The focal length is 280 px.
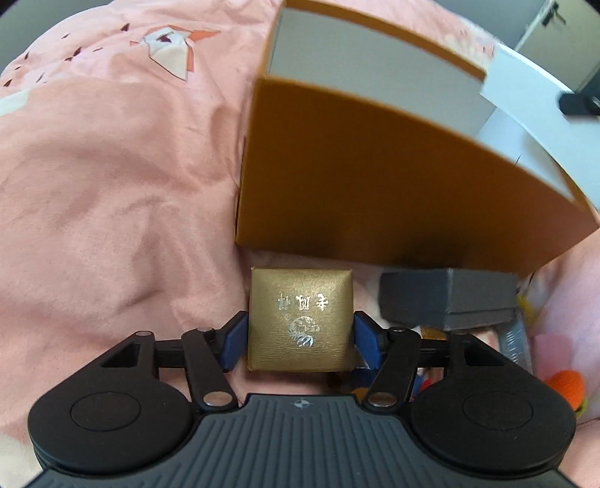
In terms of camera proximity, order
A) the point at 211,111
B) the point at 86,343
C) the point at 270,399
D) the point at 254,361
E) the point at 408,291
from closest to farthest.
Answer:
the point at 270,399
the point at 86,343
the point at 254,361
the point at 408,291
the point at 211,111

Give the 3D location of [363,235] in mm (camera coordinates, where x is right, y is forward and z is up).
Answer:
(36, 160, 9)

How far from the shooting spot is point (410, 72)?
0.25 metres

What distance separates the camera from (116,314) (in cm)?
10.0

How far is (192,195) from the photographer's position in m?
0.17

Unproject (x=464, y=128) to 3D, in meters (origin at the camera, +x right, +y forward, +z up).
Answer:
(0.220, 0.305, 0.165)

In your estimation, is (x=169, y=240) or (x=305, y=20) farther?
(x=305, y=20)

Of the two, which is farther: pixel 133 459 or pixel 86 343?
pixel 86 343

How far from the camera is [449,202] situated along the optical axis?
0.13m

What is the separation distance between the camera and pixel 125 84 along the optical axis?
0.480 ft

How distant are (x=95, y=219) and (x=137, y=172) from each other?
0.138 feet

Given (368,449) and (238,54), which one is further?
(238,54)

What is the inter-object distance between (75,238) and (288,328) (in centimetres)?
11.7

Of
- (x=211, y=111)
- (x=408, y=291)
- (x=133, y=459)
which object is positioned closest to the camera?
(x=133, y=459)

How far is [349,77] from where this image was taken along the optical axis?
0.860ft

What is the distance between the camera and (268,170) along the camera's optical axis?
0.379 ft

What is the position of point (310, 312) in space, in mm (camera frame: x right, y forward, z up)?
(5, 143, -31)

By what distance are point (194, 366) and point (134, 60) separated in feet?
0.82

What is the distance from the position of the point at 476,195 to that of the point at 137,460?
0.17 m

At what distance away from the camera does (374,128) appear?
9.4cm

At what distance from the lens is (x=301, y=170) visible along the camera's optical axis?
4.54 inches

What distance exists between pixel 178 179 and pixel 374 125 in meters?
0.13

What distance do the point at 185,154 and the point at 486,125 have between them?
36.6 centimetres
